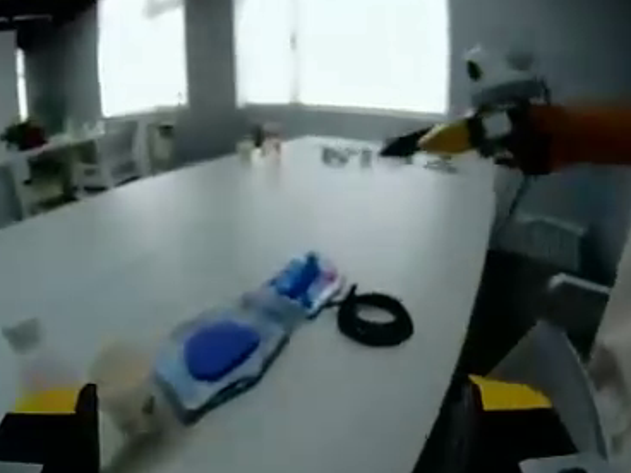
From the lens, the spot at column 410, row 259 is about 70.6 cm away.
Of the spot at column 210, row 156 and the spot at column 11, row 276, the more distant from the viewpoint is the spot at column 210, row 156.
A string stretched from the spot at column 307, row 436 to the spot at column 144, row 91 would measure 398.0 cm.
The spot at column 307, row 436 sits 33.5 cm from the camera.
